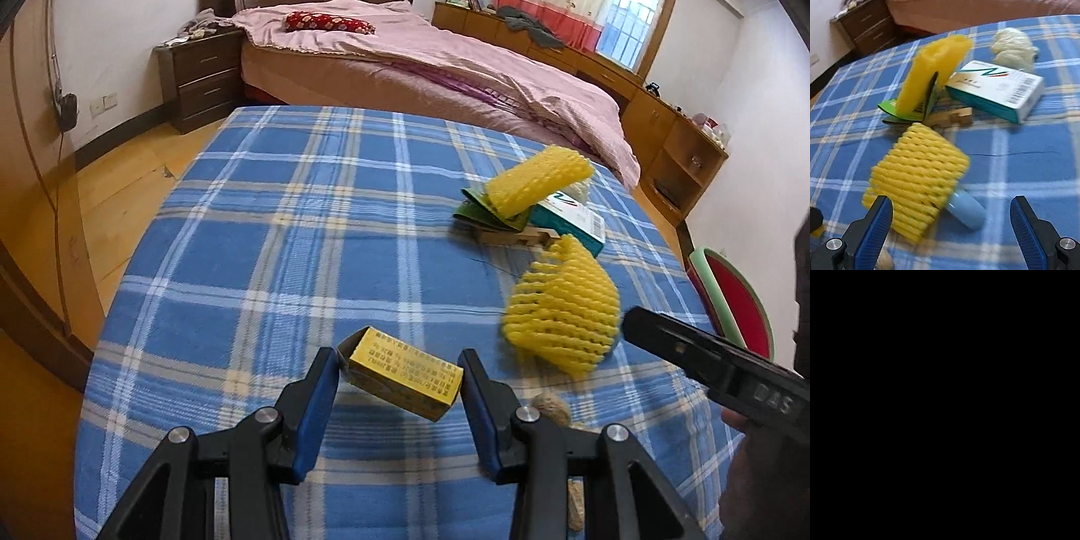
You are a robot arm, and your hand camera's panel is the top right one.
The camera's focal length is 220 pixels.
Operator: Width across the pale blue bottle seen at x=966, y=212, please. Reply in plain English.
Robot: A grasp on the pale blue bottle seen at x=966, y=212 requires a jaw opening of about 1.8 centimetres.
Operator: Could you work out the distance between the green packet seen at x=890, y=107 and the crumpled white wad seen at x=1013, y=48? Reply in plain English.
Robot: The direct distance between the green packet seen at x=890, y=107 and the crumpled white wad seen at x=1013, y=48 works out to 14.0 centimetres.
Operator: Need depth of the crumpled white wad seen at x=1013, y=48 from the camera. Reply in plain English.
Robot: From the viewpoint of this photo, the crumpled white wad seen at x=1013, y=48 is 21.1 centimetres away.
